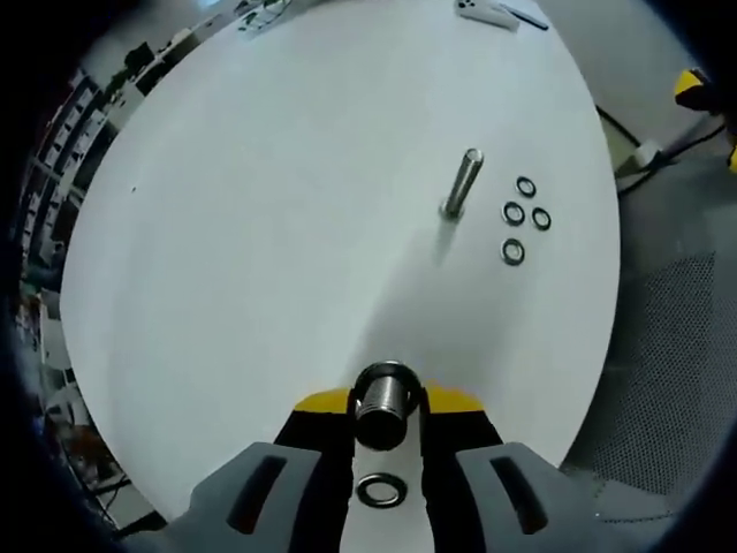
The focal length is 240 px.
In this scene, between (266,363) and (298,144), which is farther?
(298,144)

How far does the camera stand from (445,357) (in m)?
0.142

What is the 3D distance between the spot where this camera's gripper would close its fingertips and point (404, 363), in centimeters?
2.4

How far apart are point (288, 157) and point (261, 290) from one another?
113 millimetres

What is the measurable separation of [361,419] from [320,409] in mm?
17

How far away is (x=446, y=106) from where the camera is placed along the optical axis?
17.9cm

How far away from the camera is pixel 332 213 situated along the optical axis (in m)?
0.163

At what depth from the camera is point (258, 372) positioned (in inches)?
5.74

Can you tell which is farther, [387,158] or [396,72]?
[396,72]

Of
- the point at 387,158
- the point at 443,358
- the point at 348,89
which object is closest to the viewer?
the point at 443,358

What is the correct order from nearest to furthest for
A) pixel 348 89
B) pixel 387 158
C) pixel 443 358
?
pixel 443 358
pixel 387 158
pixel 348 89

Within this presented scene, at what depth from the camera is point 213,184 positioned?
178mm

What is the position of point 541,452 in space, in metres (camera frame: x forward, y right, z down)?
(0.123, 0.121, 0.131)

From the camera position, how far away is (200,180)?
0.181 metres

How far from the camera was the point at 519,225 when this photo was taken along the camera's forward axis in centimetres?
15.5

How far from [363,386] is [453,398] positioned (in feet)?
0.185

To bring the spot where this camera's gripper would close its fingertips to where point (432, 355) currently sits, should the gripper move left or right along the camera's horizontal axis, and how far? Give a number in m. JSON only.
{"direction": "right", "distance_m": 0.032}

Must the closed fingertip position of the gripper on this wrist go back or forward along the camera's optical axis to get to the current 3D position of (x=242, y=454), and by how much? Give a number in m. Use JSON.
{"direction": "back", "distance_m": 0.075}

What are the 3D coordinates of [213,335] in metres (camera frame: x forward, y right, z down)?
(0.152, -0.132, 0.042)

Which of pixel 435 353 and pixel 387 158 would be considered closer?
pixel 435 353

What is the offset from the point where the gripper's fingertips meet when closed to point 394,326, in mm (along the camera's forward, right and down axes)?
(23, 9, -23)

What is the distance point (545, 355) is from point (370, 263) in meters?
0.137

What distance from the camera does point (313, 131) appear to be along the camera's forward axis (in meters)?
0.180

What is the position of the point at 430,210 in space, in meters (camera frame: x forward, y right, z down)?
(0.160, 0.031, -0.048)

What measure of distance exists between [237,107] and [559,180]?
0.356 m

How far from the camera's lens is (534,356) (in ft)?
0.453

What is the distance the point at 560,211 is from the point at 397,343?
6.51 inches
